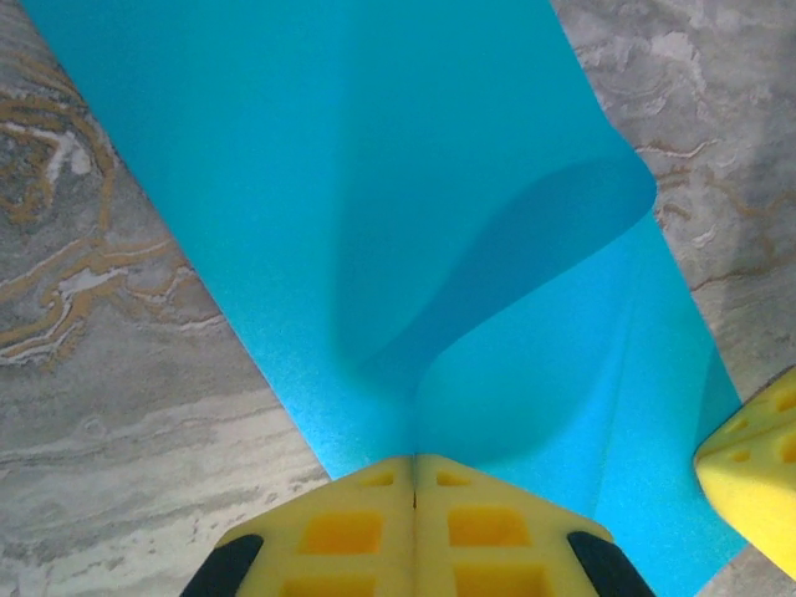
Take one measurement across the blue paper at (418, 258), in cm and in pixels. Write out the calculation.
Real size: about 9.1 cm
Endpoints: (258, 362), (616, 132)
Apparent size = sqrt((616 - 258)^2 + (362 - 132)^2) = 426 px
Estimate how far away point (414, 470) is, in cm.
8.2
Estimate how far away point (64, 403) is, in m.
0.089
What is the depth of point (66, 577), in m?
0.090
